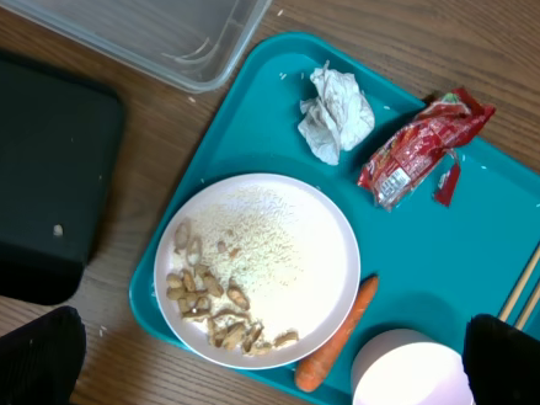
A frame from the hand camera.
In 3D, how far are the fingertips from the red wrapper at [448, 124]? Distance is 312 millimeters.
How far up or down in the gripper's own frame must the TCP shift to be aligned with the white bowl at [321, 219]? In gripper coordinates, the vertical correction needed to align with the white bowl at [321, 219] is 115 millimeters down.
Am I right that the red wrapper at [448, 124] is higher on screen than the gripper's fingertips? Yes.
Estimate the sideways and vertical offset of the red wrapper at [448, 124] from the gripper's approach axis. The alignment correction needed for the red wrapper at [448, 124] in gripper coordinates is 153 millimeters to the right and 33 millimeters down.
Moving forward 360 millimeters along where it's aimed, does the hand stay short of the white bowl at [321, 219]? no
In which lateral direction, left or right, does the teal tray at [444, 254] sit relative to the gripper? I'm going with right.
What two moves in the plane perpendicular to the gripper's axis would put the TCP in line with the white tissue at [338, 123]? Go 52 millimeters to the right and 25 millimeters down.
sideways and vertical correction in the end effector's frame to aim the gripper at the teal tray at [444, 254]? To center the teal tray at [444, 254] on the tool axis, the gripper moves 170 millimeters to the right and 164 millimeters down.
